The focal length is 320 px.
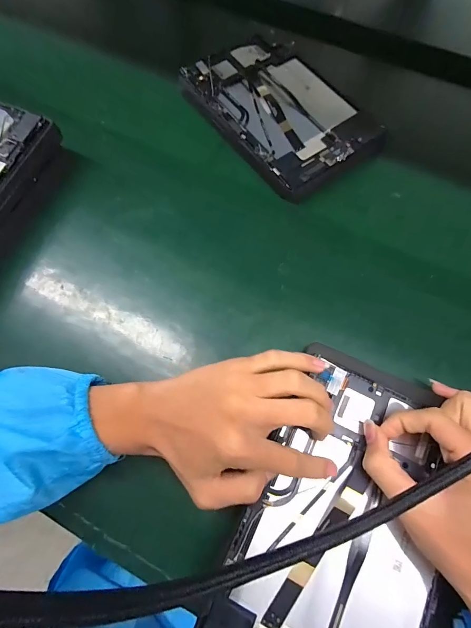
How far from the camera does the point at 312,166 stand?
37.0 centimetres

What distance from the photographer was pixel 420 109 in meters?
0.909

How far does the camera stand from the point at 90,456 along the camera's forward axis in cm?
25.3

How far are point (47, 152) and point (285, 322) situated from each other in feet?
1.073

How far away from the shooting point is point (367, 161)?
0.412 metres

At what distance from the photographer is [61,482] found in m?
0.263

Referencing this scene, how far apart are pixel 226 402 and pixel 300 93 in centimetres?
39.7

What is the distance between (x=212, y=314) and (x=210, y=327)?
0.015 m

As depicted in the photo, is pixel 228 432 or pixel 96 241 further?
pixel 96 241

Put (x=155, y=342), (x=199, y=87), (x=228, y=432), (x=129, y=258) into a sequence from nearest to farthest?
(x=228, y=432), (x=155, y=342), (x=129, y=258), (x=199, y=87)

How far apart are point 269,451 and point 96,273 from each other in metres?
0.262

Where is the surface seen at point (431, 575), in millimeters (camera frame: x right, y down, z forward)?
(147, 195, 239)

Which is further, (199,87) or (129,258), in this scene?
(199,87)

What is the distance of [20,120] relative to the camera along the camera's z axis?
352 millimetres

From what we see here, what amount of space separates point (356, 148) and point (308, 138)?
57 millimetres

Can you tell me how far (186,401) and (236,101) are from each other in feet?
1.238

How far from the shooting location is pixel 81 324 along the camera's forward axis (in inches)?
13.35

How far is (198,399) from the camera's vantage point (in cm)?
24.9

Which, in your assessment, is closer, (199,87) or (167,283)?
(167,283)

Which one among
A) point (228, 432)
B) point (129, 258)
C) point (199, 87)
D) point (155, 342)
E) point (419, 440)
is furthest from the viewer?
point (199, 87)

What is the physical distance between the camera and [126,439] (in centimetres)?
25.7

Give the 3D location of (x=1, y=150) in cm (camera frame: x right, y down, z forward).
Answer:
(-24.9, -17.4, 34.0)

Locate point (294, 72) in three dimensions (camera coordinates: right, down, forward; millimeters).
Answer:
(78, -318, 421)
